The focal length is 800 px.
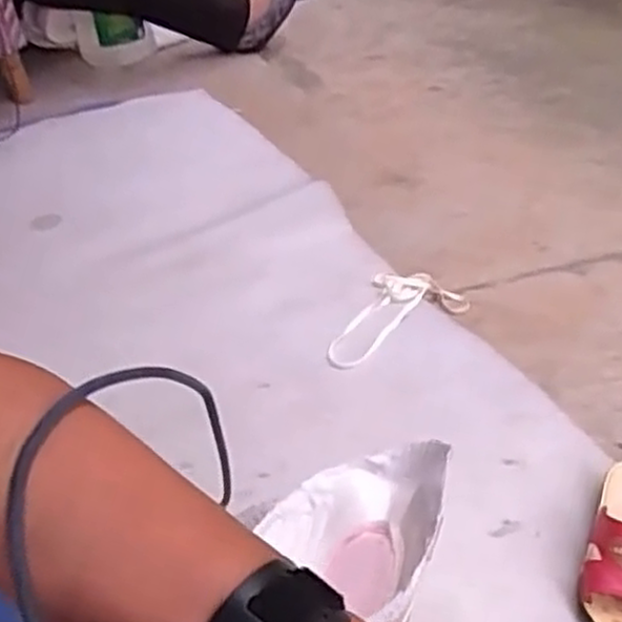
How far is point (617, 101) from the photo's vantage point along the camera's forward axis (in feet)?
5.827

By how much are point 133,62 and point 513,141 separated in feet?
2.912

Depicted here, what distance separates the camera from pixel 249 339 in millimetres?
1224

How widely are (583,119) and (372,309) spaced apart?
74.8 cm

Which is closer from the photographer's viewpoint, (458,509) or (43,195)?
(458,509)

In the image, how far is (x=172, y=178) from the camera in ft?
5.404

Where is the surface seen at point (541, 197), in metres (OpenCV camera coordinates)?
(0.416, -0.201, 1.427)

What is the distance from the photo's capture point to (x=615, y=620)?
773 millimetres

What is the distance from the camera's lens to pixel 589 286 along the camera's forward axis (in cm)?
122.7

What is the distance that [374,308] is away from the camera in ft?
3.978

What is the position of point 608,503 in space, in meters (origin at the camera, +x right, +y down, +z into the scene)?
(0.340, 0.219, 0.864)

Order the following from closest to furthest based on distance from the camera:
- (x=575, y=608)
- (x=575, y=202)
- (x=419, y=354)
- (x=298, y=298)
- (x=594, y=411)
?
(x=575, y=608), (x=594, y=411), (x=419, y=354), (x=298, y=298), (x=575, y=202)

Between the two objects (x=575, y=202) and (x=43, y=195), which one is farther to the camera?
(x=43, y=195)

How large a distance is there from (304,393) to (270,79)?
3.266 ft

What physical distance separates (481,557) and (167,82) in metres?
1.375

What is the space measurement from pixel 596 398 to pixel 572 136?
0.728m

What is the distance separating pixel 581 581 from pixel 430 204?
31.14 inches

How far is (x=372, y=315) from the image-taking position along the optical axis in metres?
1.200

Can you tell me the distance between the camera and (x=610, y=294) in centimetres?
120.9

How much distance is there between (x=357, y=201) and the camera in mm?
1491

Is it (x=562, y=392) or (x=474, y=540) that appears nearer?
(x=474, y=540)

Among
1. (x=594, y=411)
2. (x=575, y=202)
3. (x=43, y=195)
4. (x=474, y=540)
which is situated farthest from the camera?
(x=43, y=195)

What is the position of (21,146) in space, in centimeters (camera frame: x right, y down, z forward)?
(-57.0, -32.0, 168.5)
